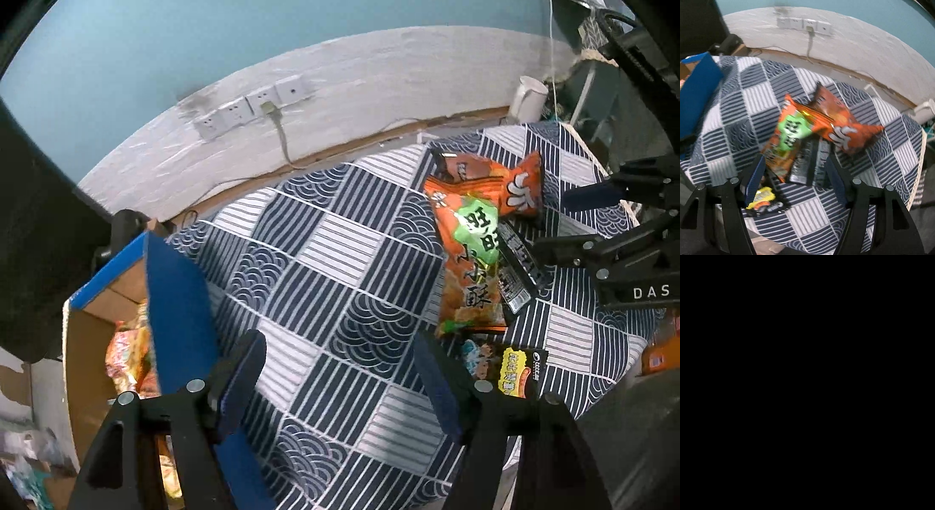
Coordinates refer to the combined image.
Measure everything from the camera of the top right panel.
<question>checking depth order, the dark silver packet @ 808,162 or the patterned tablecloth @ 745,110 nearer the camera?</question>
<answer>The nearer one is the dark silver packet.</answer>
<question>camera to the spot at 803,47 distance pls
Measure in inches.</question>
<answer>I'd estimate 27.7in.</answer>
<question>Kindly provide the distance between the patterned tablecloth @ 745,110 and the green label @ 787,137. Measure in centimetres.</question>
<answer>I get 15.5cm.</answer>
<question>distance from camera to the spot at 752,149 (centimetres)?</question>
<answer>The camera is 24.6cm from the spot at 752,149.</answer>
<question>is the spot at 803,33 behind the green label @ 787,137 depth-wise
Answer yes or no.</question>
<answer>Yes</answer>
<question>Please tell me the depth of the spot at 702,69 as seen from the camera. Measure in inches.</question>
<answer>8.2in, roughly.</answer>
